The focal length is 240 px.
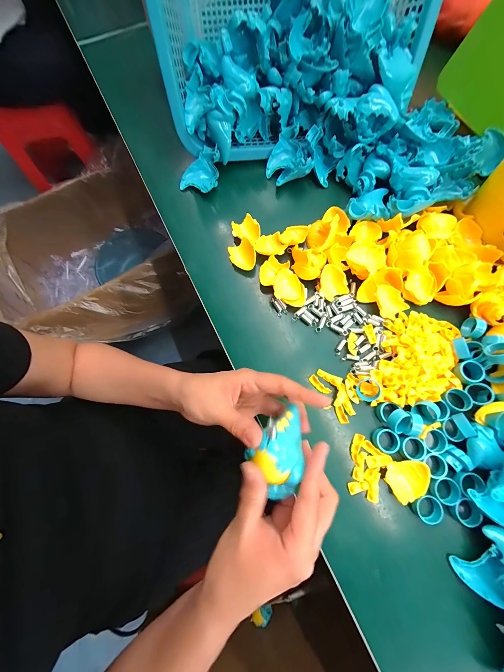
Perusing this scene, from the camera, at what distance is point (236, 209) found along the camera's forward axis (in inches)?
17.30

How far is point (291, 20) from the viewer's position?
0.321 metres

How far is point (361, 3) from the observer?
0.304m

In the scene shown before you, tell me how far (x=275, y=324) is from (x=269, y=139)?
319mm

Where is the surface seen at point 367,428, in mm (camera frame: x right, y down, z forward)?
(137, 110, 286)

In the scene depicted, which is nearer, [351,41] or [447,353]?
[447,353]

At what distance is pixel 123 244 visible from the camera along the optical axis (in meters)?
1.020

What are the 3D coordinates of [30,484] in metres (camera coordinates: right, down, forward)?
(-0.261, 0.175, 0.283)

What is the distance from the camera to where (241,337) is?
32.9 centimetres

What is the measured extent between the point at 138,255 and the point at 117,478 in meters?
0.928

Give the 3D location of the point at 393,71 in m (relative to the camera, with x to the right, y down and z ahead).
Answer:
(0.202, -0.378, 0.343)

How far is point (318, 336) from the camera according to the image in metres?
0.317

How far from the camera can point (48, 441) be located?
29.2cm

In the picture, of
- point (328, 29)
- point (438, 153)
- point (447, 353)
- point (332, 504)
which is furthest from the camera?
point (438, 153)

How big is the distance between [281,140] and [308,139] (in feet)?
0.140

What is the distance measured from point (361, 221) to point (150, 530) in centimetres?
50.9

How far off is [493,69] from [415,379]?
56.9 centimetres

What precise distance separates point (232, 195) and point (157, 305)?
1.447ft

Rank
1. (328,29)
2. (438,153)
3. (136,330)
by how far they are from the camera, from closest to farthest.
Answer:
(328,29) < (438,153) < (136,330)

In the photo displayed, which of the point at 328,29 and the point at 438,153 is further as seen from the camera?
the point at 438,153

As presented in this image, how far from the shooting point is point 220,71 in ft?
1.167

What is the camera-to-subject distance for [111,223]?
3.418 ft

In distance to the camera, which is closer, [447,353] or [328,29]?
[447,353]
